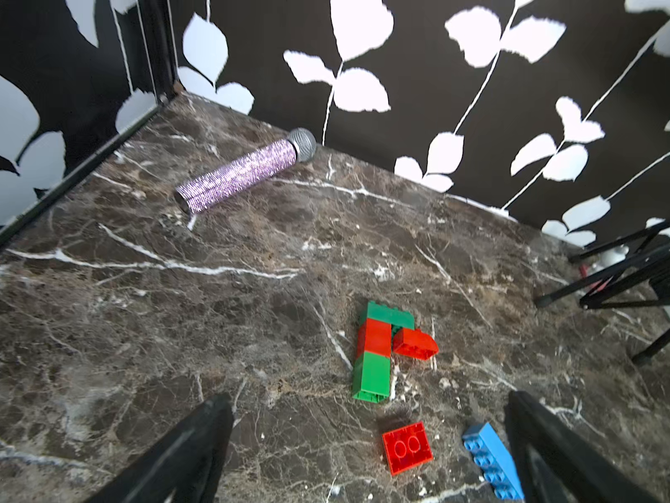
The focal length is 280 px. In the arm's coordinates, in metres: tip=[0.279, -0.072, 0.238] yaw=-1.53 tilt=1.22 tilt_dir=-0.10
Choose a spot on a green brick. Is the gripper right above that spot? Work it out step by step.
Green brick: at (372, 365)
Going straight down, the gripper lands at: (276, 469)
Error right in the picture: about 0.080 m
Error up in the picture: about 0.084 m
Picture right, in the arm's axes = (cos(yaw), sin(yaw)) = (cos(-1.53), sin(-1.53)) = (0.041, -0.999)
Picture up, in the arm's axes = (-sin(yaw), cos(yaw)) = (0.999, 0.041)
Move = error right * picture right + error up * picture up = 0.080 * (0.041, -0.999) + 0.084 * (0.999, 0.041) = (0.087, -0.076) m
Target = tip + move = (0.279, -0.072) + (0.087, -0.076) = (0.366, -0.148) m
Length of the move = sqrt(0.087^2 + (-0.076)^2) = 0.116 m
Lined up (within 0.02 m)? 0.116 >= 0.02, so no
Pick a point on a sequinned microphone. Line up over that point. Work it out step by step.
Sequinned microphone: at (207, 189)
Going straight down, the gripper lands at: (276, 469)
Error right in the picture: about -0.144 m
Error up in the picture: about 0.262 m
Picture right, in the arm's axes = (cos(yaw), sin(yaw)) = (cos(-1.53), sin(-1.53)) = (0.041, -0.999)
Picture up, in the arm's axes = (-sin(yaw), cos(yaw)) = (0.999, 0.041)
Move = error right * picture right + error up * picture up = -0.144 * (0.041, -0.999) + 0.262 * (0.999, 0.041) = (0.256, 0.155) m
Target = tip + move = (0.279, -0.072) + (0.256, 0.155) = (0.535, 0.083) m
Length of the move = sqrt(0.256^2 + 0.155^2) = 0.299 m
Lined up to begin with (within 0.02 m)? 0.299 >= 0.02, so no
